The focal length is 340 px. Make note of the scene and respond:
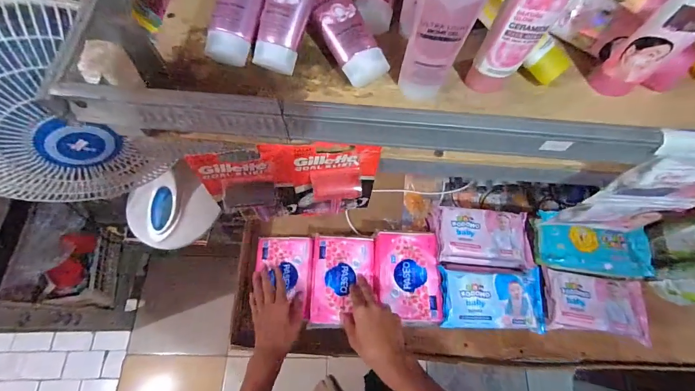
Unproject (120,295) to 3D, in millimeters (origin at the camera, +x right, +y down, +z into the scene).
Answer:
(-830, 365, 1231)

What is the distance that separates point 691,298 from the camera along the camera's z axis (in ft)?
2.072

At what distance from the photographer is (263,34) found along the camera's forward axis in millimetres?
327

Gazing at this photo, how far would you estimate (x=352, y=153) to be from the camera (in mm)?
314

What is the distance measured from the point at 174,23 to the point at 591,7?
445 mm

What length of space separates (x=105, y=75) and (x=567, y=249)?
0.682 metres

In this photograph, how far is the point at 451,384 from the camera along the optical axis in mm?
1256

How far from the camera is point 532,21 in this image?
27.5 centimetres

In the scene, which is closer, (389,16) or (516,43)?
(516,43)

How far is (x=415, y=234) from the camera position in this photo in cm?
63.6

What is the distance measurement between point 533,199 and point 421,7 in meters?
0.609

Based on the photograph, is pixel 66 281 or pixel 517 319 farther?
pixel 66 281

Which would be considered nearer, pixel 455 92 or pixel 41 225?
pixel 455 92

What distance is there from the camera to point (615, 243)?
0.587 meters

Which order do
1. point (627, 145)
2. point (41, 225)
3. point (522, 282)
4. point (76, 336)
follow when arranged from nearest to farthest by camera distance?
point (627, 145), point (522, 282), point (41, 225), point (76, 336)

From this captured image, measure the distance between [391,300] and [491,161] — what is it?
1.119ft

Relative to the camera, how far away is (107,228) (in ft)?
3.670

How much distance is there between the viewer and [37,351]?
4.166 feet

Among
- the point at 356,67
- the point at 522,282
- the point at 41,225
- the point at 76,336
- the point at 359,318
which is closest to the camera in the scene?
the point at 356,67

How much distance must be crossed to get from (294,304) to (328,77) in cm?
44.6

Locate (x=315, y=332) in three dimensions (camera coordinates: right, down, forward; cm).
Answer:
(-5.7, 24.6, 60.5)

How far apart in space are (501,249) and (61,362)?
63.07 inches

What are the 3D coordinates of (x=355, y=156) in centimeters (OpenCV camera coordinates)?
(0.8, -3.7, 31.6)
